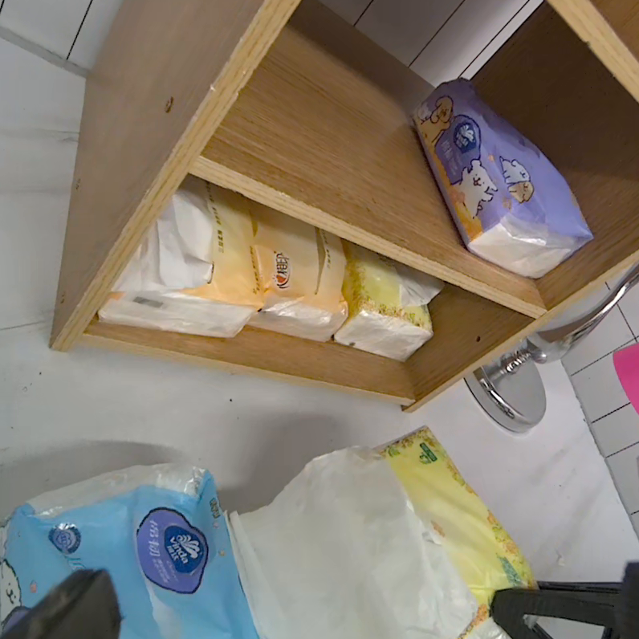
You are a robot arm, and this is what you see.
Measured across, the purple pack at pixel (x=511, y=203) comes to 8.0 centimeters.
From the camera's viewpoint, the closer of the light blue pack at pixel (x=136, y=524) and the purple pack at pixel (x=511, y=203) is the light blue pack.
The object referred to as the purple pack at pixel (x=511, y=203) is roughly 15.7 centimeters long.
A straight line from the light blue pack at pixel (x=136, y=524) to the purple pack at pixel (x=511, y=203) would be 29.0 centimeters long.
